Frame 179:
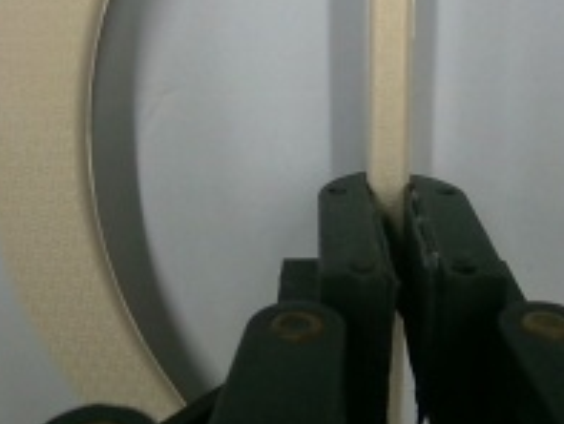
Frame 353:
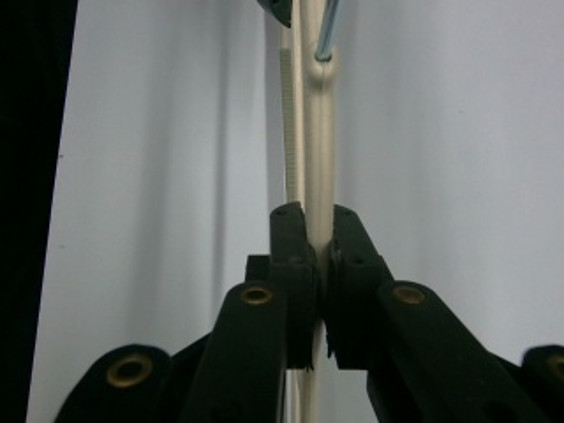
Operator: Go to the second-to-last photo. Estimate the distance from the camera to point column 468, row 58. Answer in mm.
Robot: Approximately 106 mm.
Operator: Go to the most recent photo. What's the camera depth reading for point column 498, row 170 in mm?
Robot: Approximately 224 mm.
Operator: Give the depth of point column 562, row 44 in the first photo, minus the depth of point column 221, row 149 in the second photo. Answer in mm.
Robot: -104 mm.
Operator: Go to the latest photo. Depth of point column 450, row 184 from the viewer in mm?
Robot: Approximately 219 mm.
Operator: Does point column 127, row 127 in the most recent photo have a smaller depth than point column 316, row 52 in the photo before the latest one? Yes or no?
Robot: No.
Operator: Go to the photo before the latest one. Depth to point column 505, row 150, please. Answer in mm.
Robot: Approximately 108 mm.
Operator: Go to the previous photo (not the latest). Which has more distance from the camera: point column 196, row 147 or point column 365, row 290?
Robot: Point column 196, row 147.
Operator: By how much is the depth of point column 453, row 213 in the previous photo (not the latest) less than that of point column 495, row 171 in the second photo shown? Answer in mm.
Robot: 143 mm.
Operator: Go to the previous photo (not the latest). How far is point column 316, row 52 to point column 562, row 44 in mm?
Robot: Approximately 43 mm.
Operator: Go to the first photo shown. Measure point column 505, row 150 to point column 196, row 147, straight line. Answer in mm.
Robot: Approximately 56 mm.
